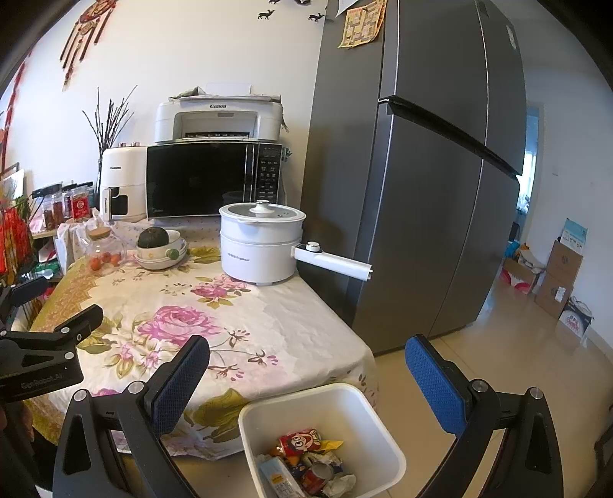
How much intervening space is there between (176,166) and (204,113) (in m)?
0.19

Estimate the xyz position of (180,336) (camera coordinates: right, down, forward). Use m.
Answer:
(-0.241, 0.126, 0.386)

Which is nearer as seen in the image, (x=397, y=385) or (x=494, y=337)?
(x=397, y=385)

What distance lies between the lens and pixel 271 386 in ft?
1.07

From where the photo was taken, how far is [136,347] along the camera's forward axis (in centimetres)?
33.5

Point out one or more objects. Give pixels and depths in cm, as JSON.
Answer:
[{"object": "bin", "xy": [387, 448], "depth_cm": 28.7}]

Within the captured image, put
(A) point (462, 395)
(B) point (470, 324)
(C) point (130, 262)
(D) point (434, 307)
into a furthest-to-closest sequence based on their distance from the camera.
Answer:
1. (B) point (470, 324)
2. (D) point (434, 307)
3. (C) point (130, 262)
4. (A) point (462, 395)

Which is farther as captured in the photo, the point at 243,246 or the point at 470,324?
the point at 470,324

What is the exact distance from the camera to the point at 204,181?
0.65m

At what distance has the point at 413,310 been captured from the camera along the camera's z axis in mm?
737

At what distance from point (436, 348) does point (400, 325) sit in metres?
0.30

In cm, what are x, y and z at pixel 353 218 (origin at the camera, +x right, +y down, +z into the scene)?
(12.7, -14.0, 63.8)

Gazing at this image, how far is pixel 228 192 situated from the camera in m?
0.69

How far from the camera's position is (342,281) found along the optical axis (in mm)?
712

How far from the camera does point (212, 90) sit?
0.75 metres

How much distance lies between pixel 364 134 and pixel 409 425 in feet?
2.77

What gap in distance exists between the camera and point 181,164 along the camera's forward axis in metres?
0.60

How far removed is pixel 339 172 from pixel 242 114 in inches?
14.70
